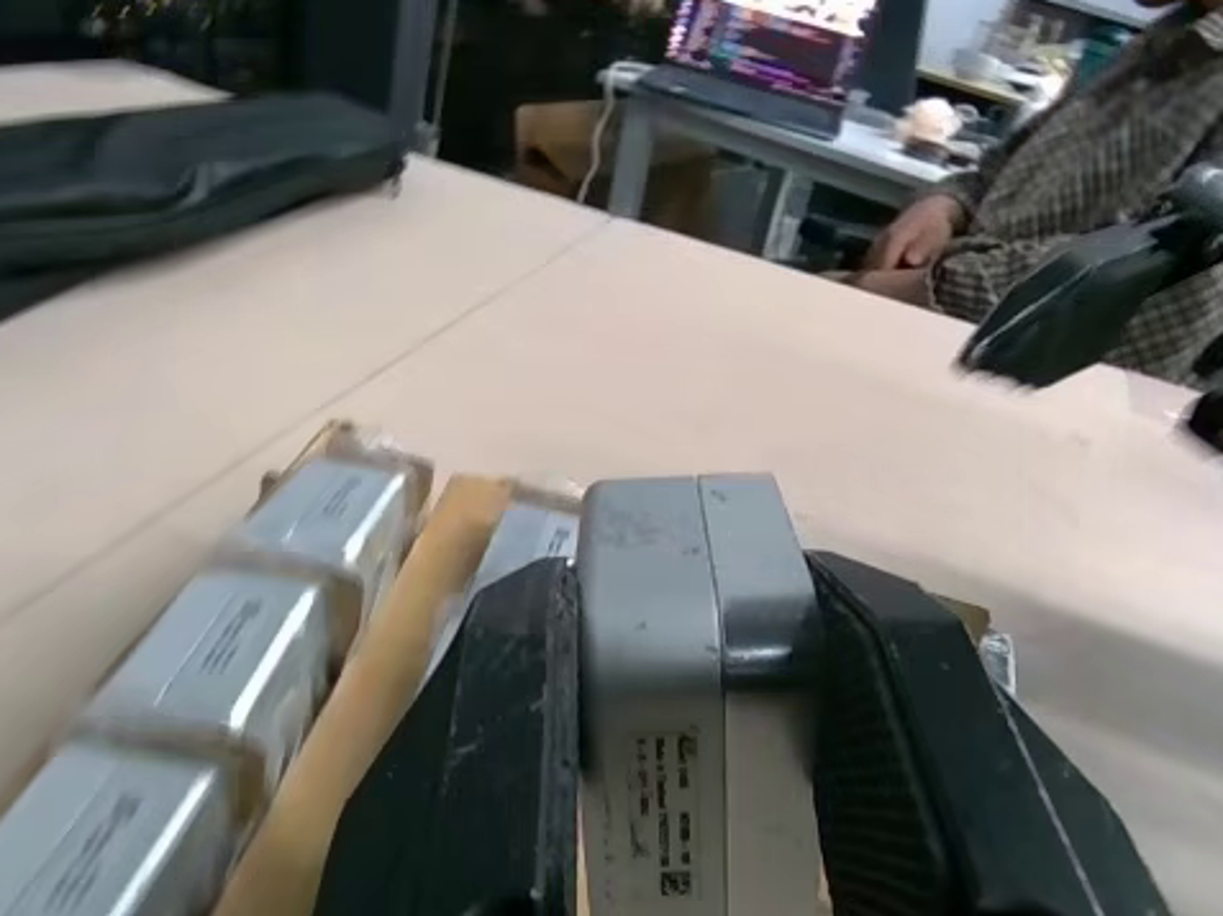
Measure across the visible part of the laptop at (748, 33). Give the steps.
Real span ≈ 28.5 cm
Endpoints: (677, 12), (856, 67)
Span in pixels = sqrt((856 - 677)^2 + (67 - 12)^2) = 187 px
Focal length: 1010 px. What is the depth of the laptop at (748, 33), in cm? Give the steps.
Depth = focal length * real span / span in pixels = 1010 * 28.5 / 187 = 153.9 cm
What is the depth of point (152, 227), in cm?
41.0
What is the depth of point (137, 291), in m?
0.393
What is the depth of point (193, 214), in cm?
43.3
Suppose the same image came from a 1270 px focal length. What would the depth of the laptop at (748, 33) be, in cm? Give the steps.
Depth = focal length * real span / span in pixels = 1270 * 28.5 / 187 = 193.6 cm
